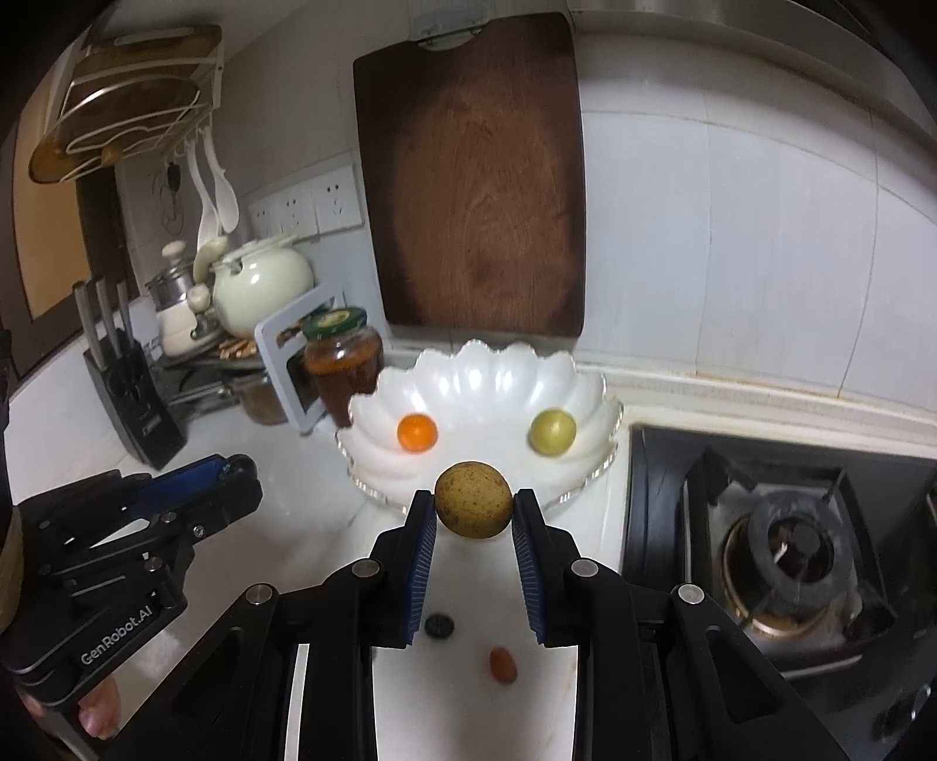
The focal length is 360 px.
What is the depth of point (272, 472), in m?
0.41
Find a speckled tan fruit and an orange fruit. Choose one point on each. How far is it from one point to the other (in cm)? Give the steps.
Speckled tan fruit: pixel (474, 498), depth ≈ 11.2 cm
Orange fruit: pixel (417, 432), depth ≈ 38.6 cm
Difference across the image ≈ 6.0 cm
Depth difference = 38.6 − 11.2 = 27.4 cm
Total distance = √(difference across the image² + depth difference²) = √(6.0² + 27.4²) = 28.0 cm
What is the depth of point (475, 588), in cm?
26.6
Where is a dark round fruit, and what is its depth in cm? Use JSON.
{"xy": [440, 625], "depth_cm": 22.9}
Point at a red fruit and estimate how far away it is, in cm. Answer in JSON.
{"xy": [503, 665], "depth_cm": 19.8}
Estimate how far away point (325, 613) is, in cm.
6.1
